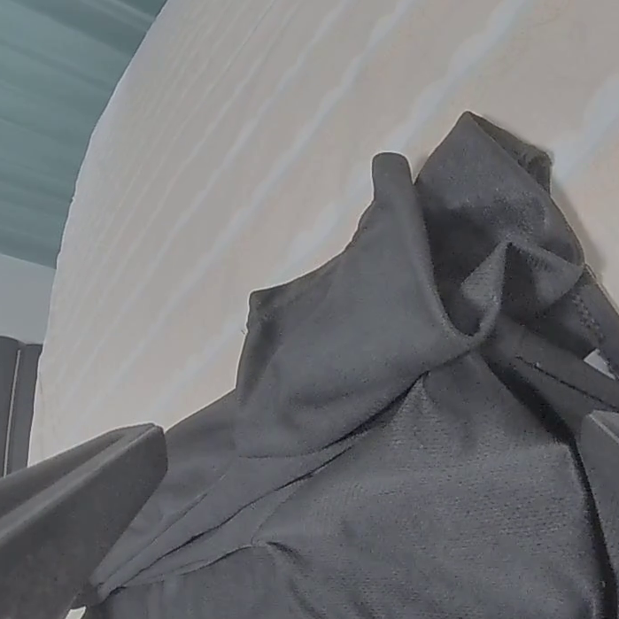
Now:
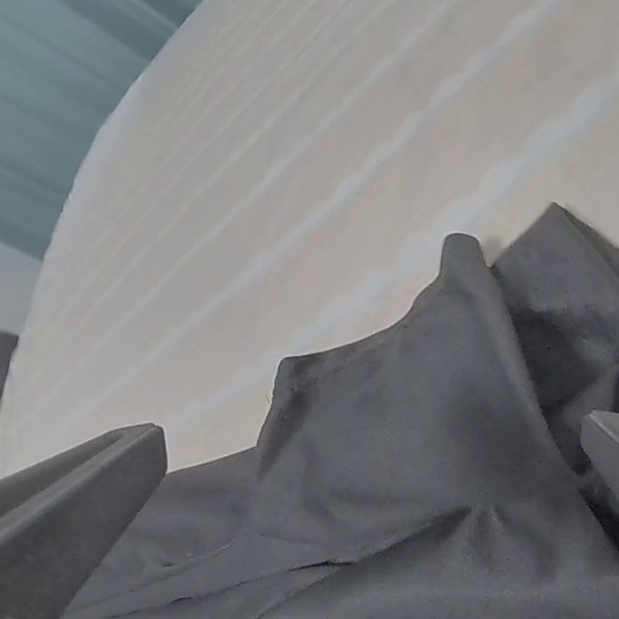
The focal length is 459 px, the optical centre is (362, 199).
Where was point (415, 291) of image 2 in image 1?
[359, 215]
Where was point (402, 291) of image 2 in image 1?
[351, 218]
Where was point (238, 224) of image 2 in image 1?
[218, 189]
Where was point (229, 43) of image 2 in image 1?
[201, 25]
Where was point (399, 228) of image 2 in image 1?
[348, 162]
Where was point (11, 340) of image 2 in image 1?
[36, 349]
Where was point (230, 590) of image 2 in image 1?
[230, 517]
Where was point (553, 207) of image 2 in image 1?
[465, 115]
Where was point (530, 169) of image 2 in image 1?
[453, 88]
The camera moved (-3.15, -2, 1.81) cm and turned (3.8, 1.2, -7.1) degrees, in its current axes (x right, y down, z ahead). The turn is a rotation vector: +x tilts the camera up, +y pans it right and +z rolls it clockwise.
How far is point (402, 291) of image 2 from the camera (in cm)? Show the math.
In image 1: (351, 218)
Lens distortion: small
Corrected for the turn = (351, 218) rotated by (-3.8, -1.2, 7.1) degrees = (337, 246)
Parallax in x = 337 − 402 = -65 px
Pixels from centre = 337 − 362 = -25 px
Depth = (focal length × move right − pixels from centre × move ahead) ÷ parallax = (459 × (-3.15) − (-25) × 1.81) ÷ (-65) = (-1445.85 − (-45.25)) ÷ (-65) = -1400.6 ÷ (-65) = 21.5 cm
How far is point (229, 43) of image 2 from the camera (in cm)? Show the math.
In image 1: (201, 25)
Lens distortion: too large to triangulate
Estimated depth ≈ 68.1 cm
